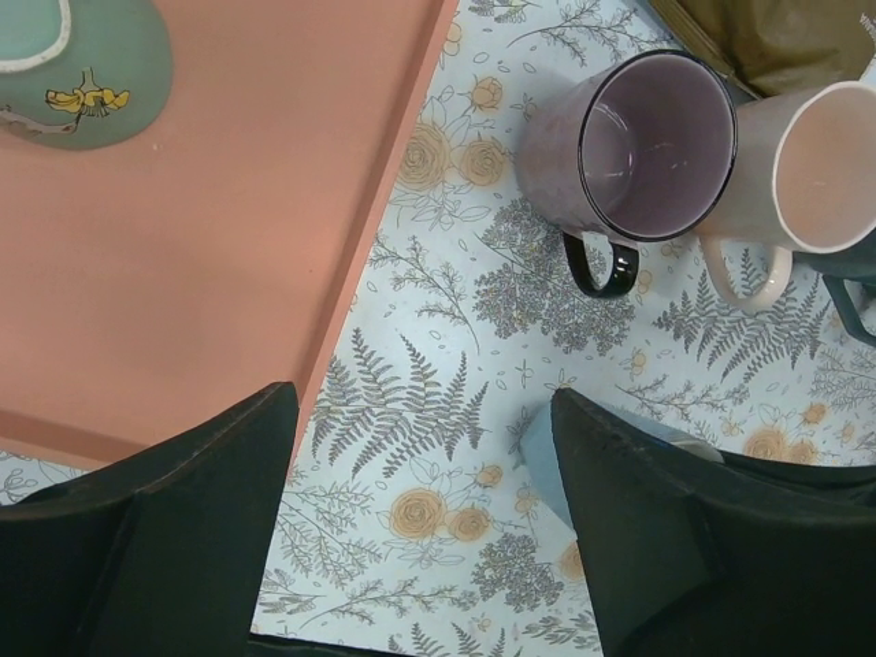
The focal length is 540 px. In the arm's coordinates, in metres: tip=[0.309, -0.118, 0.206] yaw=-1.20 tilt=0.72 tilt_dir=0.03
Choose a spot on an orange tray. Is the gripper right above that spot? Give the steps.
Orange tray: at (184, 260)
Going straight down, the gripper lands at: (349, 311)
Error right in the image ≈ -0.085 m
Error up in the image ≈ 0.028 m
Image right, in the arm's axes = (cos(yaw), sin(yaw)) = (cos(-1.20), sin(-1.20)) = (0.362, -0.932)
Image up, in the arm's axes = (-sin(yaw), cos(yaw)) = (0.932, 0.362)
Move = error right × image right + error up × image up = -0.085 × (0.362, -0.932) + 0.028 × (0.932, 0.362) = (-0.005, 0.089) m
Goal = tip + move = (0.309, -0.118) + (-0.005, 0.089) = (0.304, -0.029) m
Length of the move = √((-0.005)² + 0.089²) = 0.089 m
Lined up (within 0.02 m)? 0.089 ≥ 0.02, so no
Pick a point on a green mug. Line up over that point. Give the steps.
Green mug: at (86, 65)
Going straight down, the gripper lands at: (349, 311)
Error right in the image ≈ -0.106 m
Error up in the image ≈ 0.109 m
Image right, in the arm's axes = (cos(yaw), sin(yaw)) = (cos(-1.20), sin(-1.20)) = (0.362, -0.932)
Image up, in the arm's axes = (-sin(yaw), cos(yaw)) = (0.932, 0.362)
Move = error right × image right + error up × image up = -0.106 × (0.362, -0.932) + 0.109 × (0.932, 0.362) = (0.063, 0.138) m
Goal = tip + move = (0.309, -0.118) + (0.063, 0.138) = (0.372, 0.020) m
Length of the move = √(0.063² + 0.138²) = 0.152 m
Lined up before the move (within 0.02 m)? 0.152 ≥ 0.02, so no
